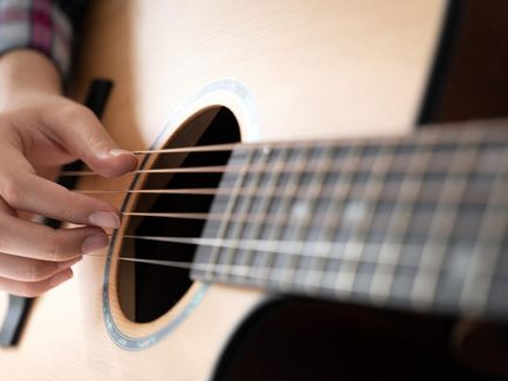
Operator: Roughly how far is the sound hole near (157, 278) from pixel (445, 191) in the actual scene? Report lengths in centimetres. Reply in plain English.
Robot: The segment joining the sound hole near (157, 278) and pixel (445, 191) has a length of 18.7 cm.
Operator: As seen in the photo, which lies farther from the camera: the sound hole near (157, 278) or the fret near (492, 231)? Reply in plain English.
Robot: Ranking the sound hole near (157, 278) and the fret near (492, 231) by depth, the farther comes out as the sound hole.
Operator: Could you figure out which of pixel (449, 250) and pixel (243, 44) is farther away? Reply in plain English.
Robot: Of the two, pixel (449, 250) and pixel (243, 44), the farther is pixel (243, 44).
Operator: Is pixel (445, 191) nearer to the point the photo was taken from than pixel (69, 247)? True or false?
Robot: true
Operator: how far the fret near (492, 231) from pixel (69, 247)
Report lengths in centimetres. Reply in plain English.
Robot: The distance of the fret near (492, 231) from pixel (69, 247) is about 20.5 cm.
